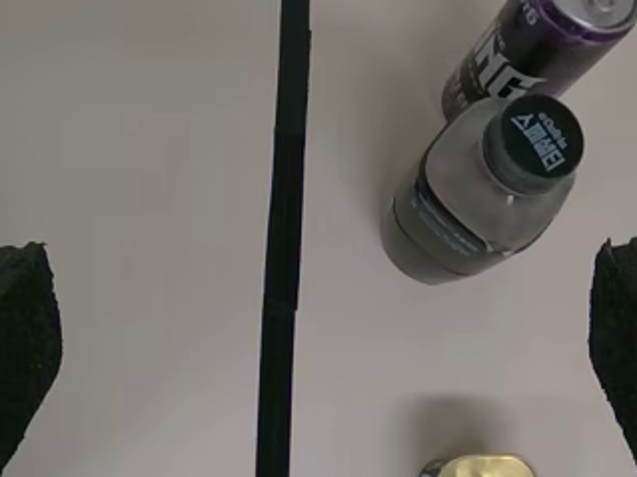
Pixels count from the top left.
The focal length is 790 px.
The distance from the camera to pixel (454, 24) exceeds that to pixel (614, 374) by 41.2 cm.
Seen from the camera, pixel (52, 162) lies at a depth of 45.1 cm.
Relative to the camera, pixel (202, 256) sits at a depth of 45.1 cm.
